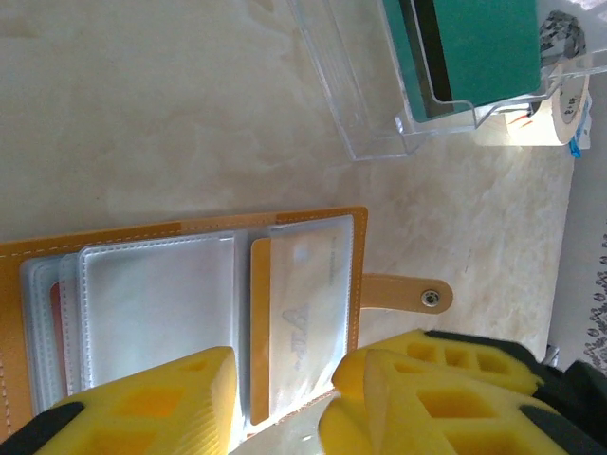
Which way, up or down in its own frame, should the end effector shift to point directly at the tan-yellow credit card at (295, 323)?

down

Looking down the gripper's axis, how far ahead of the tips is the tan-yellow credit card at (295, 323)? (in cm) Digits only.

6.7

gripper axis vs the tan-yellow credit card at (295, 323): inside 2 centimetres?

No.

